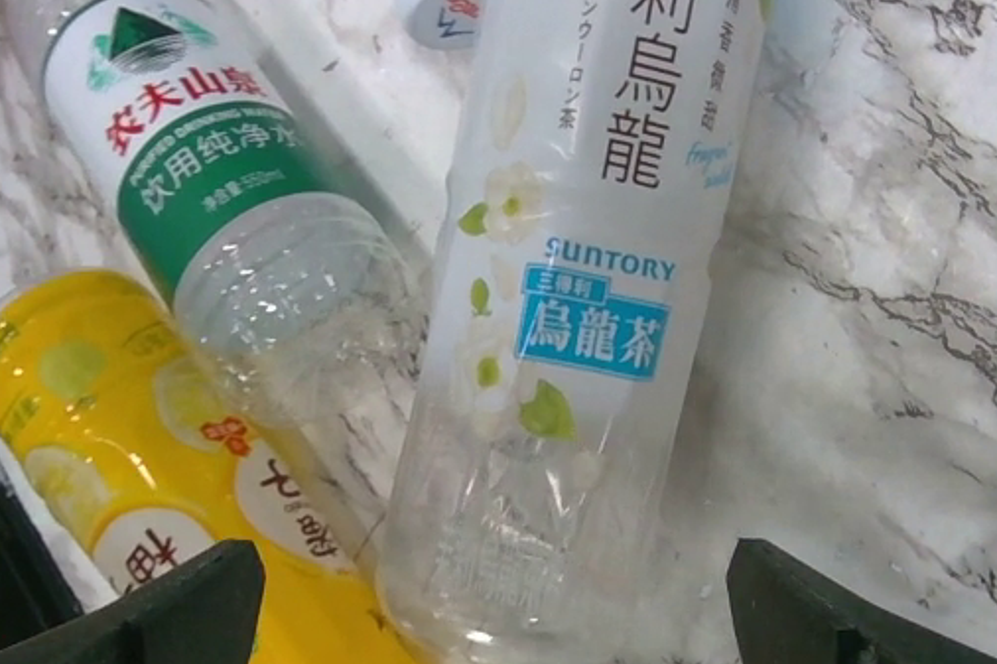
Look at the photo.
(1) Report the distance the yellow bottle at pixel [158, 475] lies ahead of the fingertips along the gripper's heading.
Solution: 7.0 centimeters
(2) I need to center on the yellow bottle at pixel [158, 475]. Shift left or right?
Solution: left
